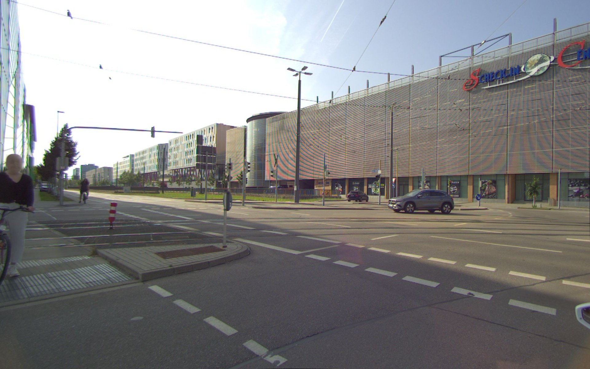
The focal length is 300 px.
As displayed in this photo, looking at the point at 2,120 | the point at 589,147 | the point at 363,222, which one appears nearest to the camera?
the point at 363,222

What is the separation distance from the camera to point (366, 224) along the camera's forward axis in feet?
38.5

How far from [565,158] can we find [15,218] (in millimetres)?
54777

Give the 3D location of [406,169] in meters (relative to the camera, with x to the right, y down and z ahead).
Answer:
(21.24, -3.18, 58.84)

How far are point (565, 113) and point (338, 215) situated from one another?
145 ft

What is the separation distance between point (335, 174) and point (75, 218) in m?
64.1

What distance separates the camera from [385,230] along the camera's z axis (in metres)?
10.1

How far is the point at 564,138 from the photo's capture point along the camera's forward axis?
135 ft

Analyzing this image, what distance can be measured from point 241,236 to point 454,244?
18.4 feet

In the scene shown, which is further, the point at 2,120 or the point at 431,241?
the point at 2,120

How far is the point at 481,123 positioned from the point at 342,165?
29728mm

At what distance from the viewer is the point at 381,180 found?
209 feet

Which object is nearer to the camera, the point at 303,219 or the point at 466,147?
the point at 303,219

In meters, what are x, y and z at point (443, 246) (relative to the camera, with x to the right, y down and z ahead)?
(3.60, 1.42, 7.46)

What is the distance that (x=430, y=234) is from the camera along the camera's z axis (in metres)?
9.25

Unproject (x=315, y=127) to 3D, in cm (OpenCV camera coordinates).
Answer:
(482, -1495, 7971)

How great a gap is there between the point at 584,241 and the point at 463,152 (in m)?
47.3

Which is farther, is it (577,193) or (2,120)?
(577,193)

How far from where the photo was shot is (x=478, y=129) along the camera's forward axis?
1936 inches

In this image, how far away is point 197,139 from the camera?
28.5 m

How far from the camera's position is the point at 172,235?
8223 mm

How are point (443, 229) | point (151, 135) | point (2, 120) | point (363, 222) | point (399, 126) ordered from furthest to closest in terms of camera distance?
point (399, 126) > point (2, 120) > point (151, 135) > point (363, 222) > point (443, 229)

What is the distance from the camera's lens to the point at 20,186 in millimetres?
4584
